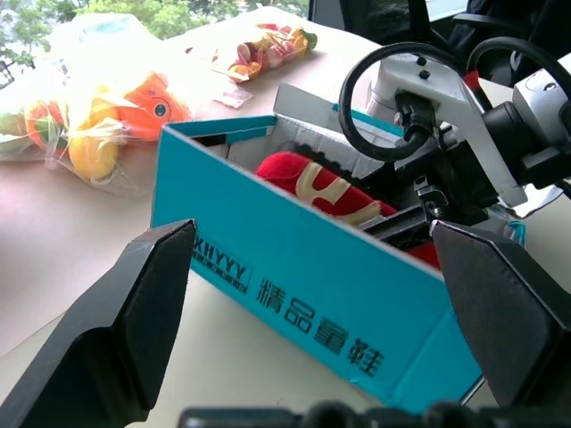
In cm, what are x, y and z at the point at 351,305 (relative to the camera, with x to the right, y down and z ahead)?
(3.2, 4.3, 16.8)

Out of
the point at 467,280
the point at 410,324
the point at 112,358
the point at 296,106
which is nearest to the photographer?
the point at 112,358

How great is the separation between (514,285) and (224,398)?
0.21 meters

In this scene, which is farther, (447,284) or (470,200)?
(470,200)

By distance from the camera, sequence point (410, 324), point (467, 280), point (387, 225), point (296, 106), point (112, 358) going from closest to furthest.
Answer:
point (112, 358), point (467, 280), point (410, 324), point (387, 225), point (296, 106)

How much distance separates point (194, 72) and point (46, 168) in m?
0.22

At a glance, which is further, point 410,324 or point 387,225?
point 387,225

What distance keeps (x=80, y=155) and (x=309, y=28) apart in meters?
0.53

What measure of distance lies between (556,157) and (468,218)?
0.06m

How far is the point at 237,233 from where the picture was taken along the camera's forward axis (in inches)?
7.44

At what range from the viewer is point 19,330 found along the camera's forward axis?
255 millimetres

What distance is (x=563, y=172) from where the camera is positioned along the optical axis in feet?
0.58

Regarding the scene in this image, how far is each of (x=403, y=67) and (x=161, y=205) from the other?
154 millimetres

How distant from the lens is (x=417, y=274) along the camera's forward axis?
146 mm

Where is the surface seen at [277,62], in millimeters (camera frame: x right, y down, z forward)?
(-12, -241, 552)

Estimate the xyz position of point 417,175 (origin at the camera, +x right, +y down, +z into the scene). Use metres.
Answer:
(0.077, -0.024, 0.204)

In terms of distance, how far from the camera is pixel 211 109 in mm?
468

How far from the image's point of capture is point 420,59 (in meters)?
0.19

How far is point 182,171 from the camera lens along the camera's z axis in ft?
0.64

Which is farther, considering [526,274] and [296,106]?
[296,106]

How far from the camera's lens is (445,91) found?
0.18 m

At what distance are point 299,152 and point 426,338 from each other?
16.3 cm

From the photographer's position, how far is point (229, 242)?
0.637 ft
